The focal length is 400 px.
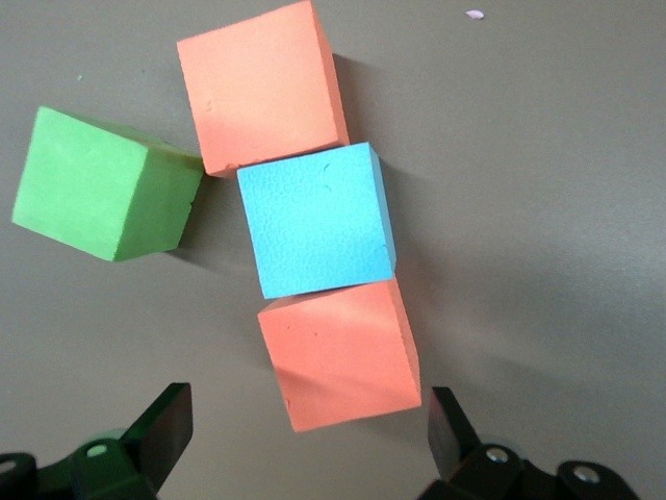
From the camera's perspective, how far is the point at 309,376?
0.19 meters

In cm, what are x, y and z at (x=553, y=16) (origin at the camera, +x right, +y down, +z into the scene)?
(11.0, -12.1, 20.3)

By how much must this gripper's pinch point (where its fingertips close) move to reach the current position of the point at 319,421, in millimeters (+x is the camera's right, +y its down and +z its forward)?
(3, 15, 23)

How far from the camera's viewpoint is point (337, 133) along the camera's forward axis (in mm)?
173

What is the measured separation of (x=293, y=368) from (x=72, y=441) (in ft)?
0.69

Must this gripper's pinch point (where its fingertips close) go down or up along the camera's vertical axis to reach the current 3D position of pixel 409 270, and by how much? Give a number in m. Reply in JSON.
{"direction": "up", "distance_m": 0.053}

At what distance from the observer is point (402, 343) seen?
0.581 ft

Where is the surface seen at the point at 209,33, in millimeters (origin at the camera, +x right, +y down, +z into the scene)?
(-55, -96, 174)

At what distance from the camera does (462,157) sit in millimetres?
219

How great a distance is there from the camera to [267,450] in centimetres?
26.1

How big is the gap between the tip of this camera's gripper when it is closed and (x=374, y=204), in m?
0.09

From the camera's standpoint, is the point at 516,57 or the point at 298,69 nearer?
the point at 298,69

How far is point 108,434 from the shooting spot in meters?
0.28

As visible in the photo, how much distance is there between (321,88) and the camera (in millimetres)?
170

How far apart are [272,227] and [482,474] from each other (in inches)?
4.82

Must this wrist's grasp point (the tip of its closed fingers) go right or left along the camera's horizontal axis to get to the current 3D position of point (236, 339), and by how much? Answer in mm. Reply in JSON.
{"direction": "left", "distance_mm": 53}

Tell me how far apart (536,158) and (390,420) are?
6.74 inches

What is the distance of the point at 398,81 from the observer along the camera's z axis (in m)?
0.22

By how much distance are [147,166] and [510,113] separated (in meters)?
0.18

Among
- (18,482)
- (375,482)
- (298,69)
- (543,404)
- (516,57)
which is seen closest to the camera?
(18,482)

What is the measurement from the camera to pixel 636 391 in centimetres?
22.0

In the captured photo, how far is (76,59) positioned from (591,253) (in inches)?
12.71

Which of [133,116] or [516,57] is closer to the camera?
[516,57]

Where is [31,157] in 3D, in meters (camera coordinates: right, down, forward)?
(-0.147, -0.047, 0.193)

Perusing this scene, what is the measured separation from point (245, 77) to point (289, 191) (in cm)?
5.3

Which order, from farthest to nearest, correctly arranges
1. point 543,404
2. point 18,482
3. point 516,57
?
1. point 543,404
2. point 516,57
3. point 18,482

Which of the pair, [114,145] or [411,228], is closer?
[114,145]
